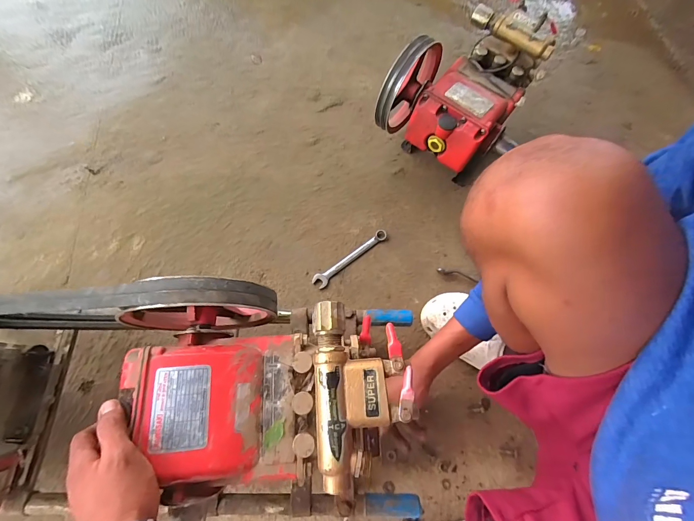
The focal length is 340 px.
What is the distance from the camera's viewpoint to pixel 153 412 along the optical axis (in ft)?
1.12

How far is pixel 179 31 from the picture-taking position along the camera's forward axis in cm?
88.4

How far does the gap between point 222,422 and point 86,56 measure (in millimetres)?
1006

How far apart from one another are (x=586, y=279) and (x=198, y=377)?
35.9 cm

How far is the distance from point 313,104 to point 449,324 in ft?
2.06

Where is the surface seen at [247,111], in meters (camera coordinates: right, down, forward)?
(-0.235, -0.353, 0.796)

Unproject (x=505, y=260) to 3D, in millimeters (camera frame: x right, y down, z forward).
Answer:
(119, 0, 250)

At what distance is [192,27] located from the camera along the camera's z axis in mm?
890

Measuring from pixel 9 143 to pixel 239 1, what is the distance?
71.4cm

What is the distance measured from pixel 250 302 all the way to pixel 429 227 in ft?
1.51

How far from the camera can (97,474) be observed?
29.4cm

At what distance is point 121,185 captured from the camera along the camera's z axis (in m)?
0.72

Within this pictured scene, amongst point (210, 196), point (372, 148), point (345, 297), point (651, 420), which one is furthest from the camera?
point (372, 148)

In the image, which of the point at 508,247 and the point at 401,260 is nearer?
the point at 508,247

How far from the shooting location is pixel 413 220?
72.3cm

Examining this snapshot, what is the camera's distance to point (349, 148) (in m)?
0.79

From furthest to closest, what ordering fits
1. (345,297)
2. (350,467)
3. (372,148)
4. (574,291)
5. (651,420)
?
(372,148) > (345,297) > (350,467) > (651,420) > (574,291)

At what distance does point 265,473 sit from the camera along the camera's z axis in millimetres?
349

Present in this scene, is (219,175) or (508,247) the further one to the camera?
(219,175)

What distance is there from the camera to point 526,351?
1.126ft

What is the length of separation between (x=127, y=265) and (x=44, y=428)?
290 mm

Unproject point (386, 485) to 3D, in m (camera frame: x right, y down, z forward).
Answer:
(0.064, 0.368, 0.549)

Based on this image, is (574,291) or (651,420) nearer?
(574,291)
